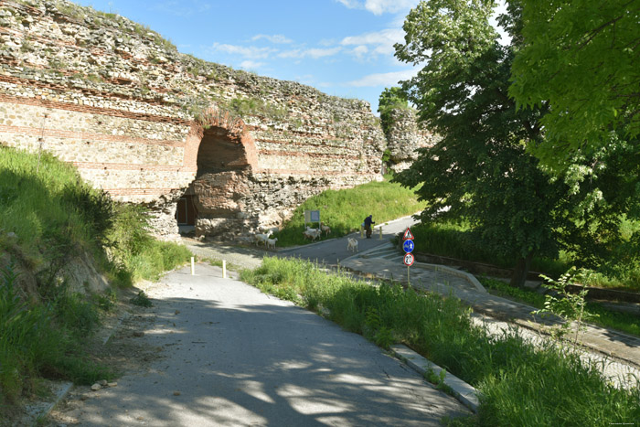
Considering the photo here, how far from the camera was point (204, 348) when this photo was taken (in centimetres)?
559

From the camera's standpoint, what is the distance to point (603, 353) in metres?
7.63

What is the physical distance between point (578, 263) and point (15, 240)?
14.7 metres

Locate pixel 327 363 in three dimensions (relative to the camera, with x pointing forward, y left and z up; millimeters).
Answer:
(5273, -110, -2117)

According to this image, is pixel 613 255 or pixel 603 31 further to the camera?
pixel 613 255

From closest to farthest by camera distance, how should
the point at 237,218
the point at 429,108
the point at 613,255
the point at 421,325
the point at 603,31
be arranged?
the point at 603,31, the point at 421,325, the point at 613,255, the point at 429,108, the point at 237,218

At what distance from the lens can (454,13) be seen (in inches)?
500

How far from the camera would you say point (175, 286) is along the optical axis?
10.5 m

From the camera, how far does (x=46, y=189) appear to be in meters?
8.59

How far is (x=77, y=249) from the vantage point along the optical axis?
716 centimetres

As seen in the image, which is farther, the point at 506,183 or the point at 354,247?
the point at 354,247

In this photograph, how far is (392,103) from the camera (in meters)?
38.6

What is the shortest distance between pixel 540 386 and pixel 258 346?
12.6 ft

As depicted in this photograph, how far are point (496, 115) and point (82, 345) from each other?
12.5 meters

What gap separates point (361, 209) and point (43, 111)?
55.9 ft

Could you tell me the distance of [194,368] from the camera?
4.76 metres

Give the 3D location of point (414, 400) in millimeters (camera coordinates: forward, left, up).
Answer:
(4332, -1098, -2164)

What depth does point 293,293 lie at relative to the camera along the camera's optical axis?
10.2m

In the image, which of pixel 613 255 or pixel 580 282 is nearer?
pixel 613 255

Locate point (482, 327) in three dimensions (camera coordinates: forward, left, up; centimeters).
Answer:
(640, -278, -196)

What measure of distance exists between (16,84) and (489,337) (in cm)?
1562

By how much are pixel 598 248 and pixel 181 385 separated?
41.9 ft

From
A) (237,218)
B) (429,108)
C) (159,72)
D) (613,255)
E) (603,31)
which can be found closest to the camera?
(603,31)
